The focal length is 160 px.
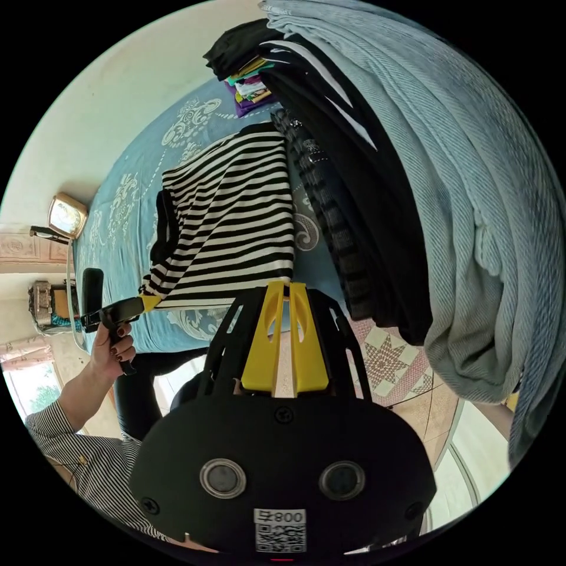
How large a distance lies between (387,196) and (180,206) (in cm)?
30.8

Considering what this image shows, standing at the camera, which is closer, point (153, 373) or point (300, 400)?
point (300, 400)

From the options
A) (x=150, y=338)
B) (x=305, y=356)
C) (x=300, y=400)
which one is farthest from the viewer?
(x=150, y=338)

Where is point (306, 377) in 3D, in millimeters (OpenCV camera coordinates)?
(9, 37, 62)

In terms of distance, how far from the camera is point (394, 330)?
0.587m

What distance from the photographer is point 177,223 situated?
0.774 ft

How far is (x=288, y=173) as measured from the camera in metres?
0.205

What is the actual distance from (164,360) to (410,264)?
0.678 metres

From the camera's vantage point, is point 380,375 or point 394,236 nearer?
point 394,236

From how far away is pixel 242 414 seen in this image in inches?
1.70

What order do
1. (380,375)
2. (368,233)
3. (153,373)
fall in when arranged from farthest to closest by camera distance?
(380,375) > (153,373) > (368,233)

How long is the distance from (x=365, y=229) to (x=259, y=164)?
0.189 metres

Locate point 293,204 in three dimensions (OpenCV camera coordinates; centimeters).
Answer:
(1.2, -11.0, 20.5)

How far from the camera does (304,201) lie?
0.661 ft

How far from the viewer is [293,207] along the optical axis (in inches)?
8.07

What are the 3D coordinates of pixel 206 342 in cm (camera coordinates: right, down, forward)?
(-13.9, 9.8, 26.3)

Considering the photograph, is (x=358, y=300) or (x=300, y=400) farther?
(x=358, y=300)

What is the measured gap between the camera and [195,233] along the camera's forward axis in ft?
0.740

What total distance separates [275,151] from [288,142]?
0.091 feet

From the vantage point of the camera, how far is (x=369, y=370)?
0.615 meters

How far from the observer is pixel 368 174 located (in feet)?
0.281

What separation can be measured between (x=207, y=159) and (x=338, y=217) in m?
0.271

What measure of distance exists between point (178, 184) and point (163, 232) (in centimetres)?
10.1
